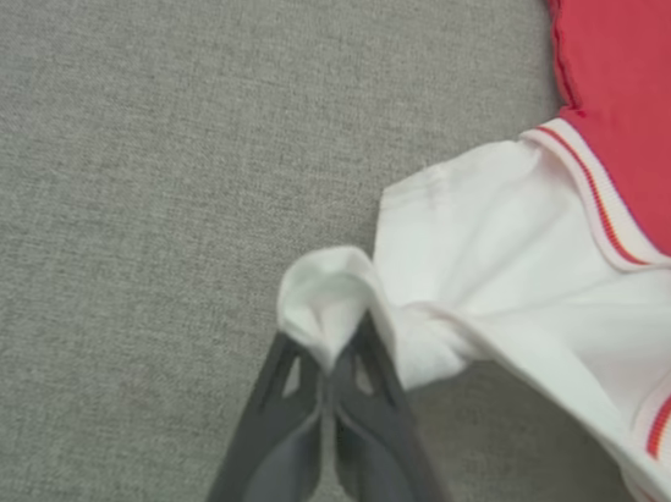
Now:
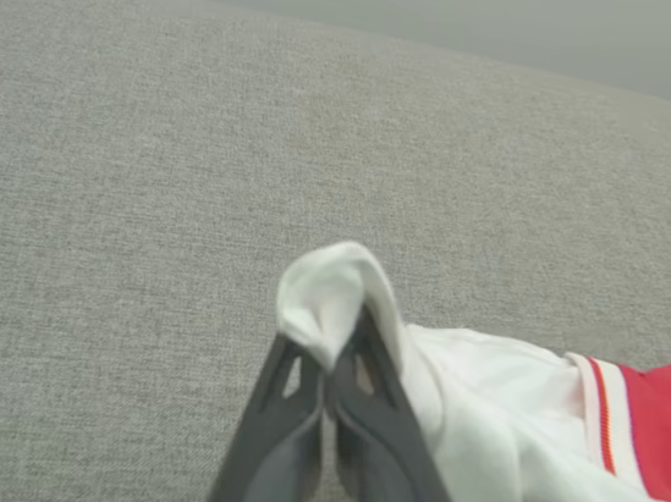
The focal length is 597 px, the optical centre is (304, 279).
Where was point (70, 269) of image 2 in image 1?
[271, 13]
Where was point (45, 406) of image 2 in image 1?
[260, 118]
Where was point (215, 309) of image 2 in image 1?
[410, 64]
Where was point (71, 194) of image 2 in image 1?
out of view
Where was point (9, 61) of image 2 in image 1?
out of view
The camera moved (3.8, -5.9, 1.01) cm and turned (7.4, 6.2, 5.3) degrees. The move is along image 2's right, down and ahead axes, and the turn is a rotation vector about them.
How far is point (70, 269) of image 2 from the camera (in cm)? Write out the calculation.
Same point in image 1: (271, 13)
Lens distortion: small
With the camera's turn undone = (271, 13) rotated by (-7.4, -6.2, -5.3) degrees = (188, 105)
Disparity in y = 105 - 269 = -164 px
Pixels from centre = 105 - 279 = -174 px
Depth = (focal length * move down - pixels from centre * move ahead) / disparity = (597 * (-5.9) - (-174) * 1.01) / (-164) = (-3522.3 - (-175.74)) / (-164) = -3346.56 / (-164) = 20.4 cm
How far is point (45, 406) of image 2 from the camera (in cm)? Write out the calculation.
Same point in image 1: (260, 118)
Lens distortion: small
With the camera's turn undone = (260, 118) rotated by (-7.4, -6.2, -5.3) degrees = (185, 204)
Disparity in y = 204 - 406 = -202 px
Pixels from centre = 204 - 279 = -75 px
Depth = (focal length * move down - pixels from centre * move ahead) / disparity = (597 * (-5.9) - (-75) * 1.01) / (-202) = (-3522.3 - (-75.75)) / (-202) = -3446.55 / (-202) = 17.1 cm
